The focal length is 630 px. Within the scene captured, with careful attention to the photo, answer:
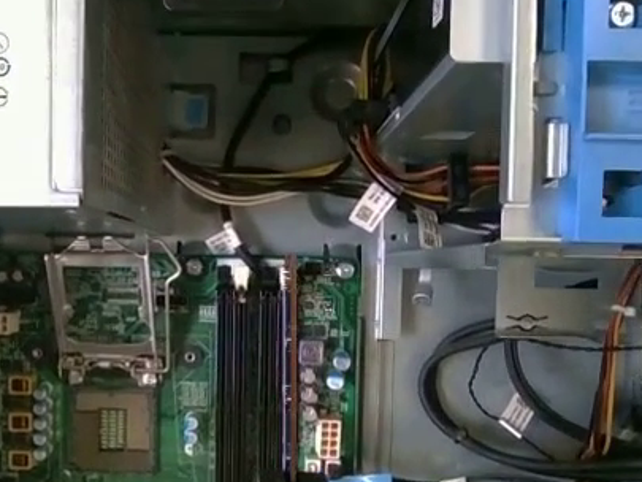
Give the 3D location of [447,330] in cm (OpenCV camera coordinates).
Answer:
(6.3, 4.5, 32.1)

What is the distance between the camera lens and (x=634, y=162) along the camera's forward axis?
156mm

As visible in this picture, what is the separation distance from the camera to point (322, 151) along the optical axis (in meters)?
0.314

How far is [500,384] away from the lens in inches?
12.59

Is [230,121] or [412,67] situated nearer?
[412,67]

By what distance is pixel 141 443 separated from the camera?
0.946ft

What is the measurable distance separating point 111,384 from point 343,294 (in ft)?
0.394

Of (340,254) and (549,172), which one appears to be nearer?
(549,172)

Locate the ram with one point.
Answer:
(290, 370)

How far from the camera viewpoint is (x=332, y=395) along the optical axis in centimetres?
29.9

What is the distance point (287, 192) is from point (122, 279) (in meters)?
0.090

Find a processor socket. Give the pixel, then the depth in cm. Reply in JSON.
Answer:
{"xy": [113, 424], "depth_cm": 28.9}

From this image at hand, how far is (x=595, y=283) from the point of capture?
26.9 centimetres

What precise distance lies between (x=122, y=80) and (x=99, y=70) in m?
0.032

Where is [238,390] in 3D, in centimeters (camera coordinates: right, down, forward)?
(-3.9, 7.1, 29.1)

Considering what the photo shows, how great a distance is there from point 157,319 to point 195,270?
3.0 cm

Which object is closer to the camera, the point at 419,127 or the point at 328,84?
the point at 419,127

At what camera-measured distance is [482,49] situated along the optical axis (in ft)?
0.535

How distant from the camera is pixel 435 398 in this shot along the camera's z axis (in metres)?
0.315
